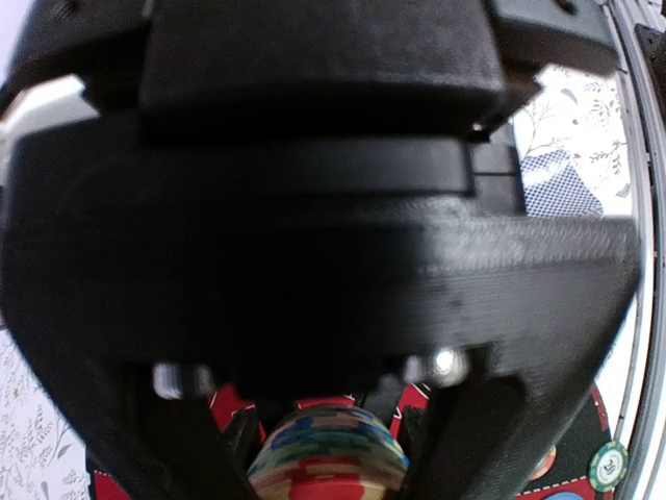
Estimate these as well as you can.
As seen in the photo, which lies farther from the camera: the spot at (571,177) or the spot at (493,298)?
spot at (571,177)

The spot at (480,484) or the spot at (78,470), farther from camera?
spot at (78,470)

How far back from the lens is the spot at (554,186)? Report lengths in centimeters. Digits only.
24.2

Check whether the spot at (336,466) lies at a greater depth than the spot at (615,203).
No

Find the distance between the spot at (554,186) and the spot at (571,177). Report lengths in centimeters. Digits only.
2.1

